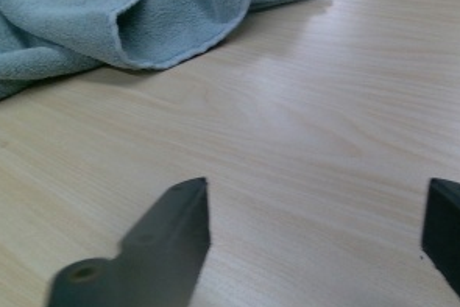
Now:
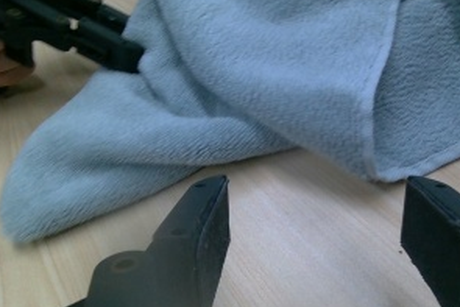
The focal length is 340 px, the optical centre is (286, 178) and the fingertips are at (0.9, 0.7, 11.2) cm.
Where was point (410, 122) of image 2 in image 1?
[166, 42]
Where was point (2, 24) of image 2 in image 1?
out of view
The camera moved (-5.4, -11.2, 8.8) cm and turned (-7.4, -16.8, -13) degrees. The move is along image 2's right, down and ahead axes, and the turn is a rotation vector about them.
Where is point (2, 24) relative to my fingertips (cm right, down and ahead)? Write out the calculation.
Same point in image 1: out of view, so can't triangulate
Estimated depth ~ 20.6 cm
Right of the camera ~ -17.4 cm
Down from the camera ~ -9.5 cm
From the fingertips = (right, down, depth) - fingertips = (-17.4, -9.5, 20.6) - (0.9, 0.7, 11.2) = (-18.3, -10.2, 9.4) cm
Between the fingers? no
